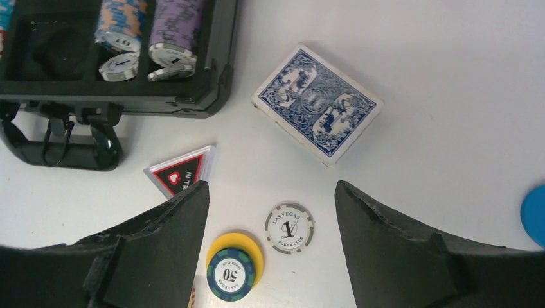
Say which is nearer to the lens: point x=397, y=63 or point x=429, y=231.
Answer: Point x=429, y=231
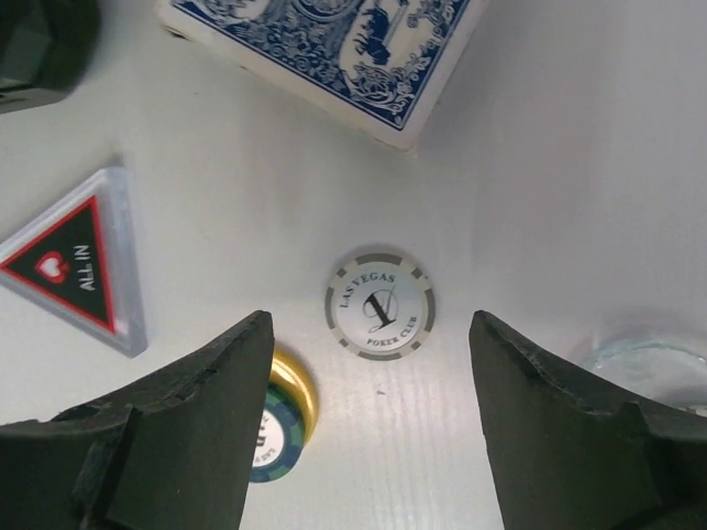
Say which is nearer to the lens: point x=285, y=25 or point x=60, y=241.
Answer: Point x=285, y=25
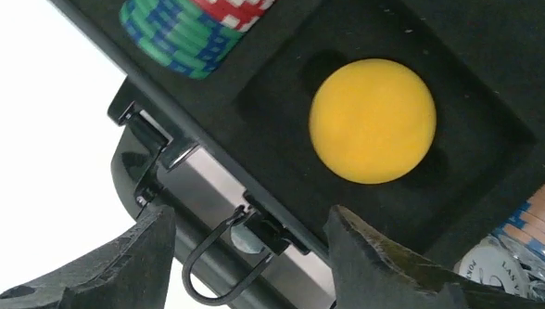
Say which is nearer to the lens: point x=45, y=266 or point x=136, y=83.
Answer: Point x=136, y=83
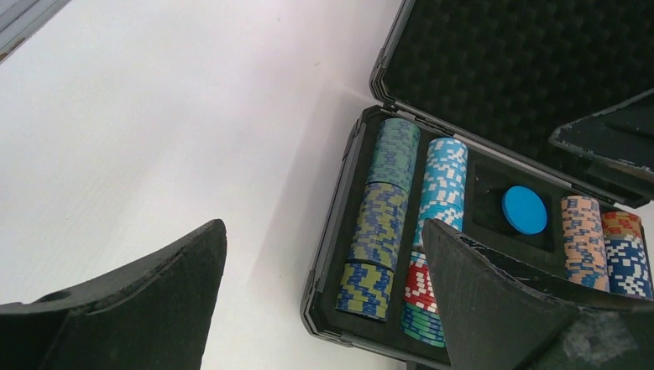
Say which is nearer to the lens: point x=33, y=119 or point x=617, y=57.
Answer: Point x=33, y=119
